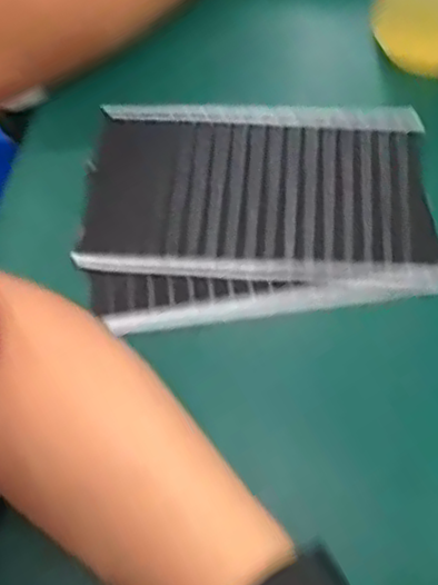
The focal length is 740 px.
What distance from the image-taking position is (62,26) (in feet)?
1.466

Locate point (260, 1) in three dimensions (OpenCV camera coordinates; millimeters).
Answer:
(30, -210, 511)

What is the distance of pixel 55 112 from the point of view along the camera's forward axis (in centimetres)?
47.8

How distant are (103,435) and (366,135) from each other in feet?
0.818

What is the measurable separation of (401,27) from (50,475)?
12.97 inches

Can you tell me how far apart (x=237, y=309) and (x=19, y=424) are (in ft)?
0.478

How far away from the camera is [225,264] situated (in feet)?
1.360

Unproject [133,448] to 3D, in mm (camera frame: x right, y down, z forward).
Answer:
(-33, 60, 306)

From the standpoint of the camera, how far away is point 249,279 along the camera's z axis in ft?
1.353

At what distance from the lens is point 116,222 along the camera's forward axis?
0.460 metres

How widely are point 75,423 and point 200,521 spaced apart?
6.2cm

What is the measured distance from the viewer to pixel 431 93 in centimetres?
48.1

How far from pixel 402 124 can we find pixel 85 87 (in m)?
0.209

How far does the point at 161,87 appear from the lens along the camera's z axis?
517 millimetres

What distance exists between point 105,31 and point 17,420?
0.273 meters

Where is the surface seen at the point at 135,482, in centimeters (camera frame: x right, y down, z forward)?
(-3.2, 7.1, 30.2)

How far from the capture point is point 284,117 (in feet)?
1.473

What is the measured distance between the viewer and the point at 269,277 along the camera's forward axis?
0.411m
